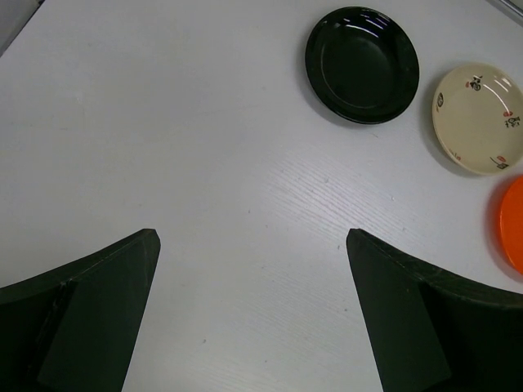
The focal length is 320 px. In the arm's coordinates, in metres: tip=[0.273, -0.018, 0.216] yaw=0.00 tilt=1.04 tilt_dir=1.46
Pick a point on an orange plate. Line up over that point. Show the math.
Orange plate: at (511, 212)
Where the gripper would land: (222, 240)
Offset right in the picture ≈ 0.374 m
Offset up in the picture ≈ 0.036 m
Picture right, in the arm's axes = (cos(yaw), sin(yaw)) = (cos(0.00), sin(0.00)) = (1.000, 0.000)
Picture up, in the arm's axes = (-sin(yaw), cos(yaw)) = (0.000, 1.000)
Move = offset right × picture right + offset up × picture up = 0.374 × (1.000, 0.000) + 0.036 × (0.000, 1.000) = (0.374, 0.036) m
Goal = tip + move = (0.273, -0.018) + (0.374, 0.036) = (0.647, 0.018) m
Length of the move = √(0.374² + 0.036²) = 0.376 m
Already lined up (within 0.02 m)? 0.376 ≥ 0.02, so no
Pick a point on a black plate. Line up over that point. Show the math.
Black plate: at (362, 65)
Where the gripper would land: (222, 240)
Offset right in the picture ≈ 0.169 m
Offset up in the picture ≈ 0.216 m
Picture right, in the arm's axes = (cos(yaw), sin(yaw)) = (cos(0.00), sin(0.00)) = (1.000, 0.000)
Picture up, in the arm's axes = (-sin(yaw), cos(yaw)) = (0.000, 1.000)
Move = offset right × picture right + offset up × picture up = 0.169 × (1.000, 0.000) + 0.216 × (0.000, 1.000) = (0.169, 0.216) m
Goal = tip + move = (0.273, -0.018) + (0.169, 0.216) = (0.442, 0.198) m
Length of the move = √(0.169² + 0.216²) = 0.274 m
Already lined up (within 0.02 m)? 0.274 ≥ 0.02, so no
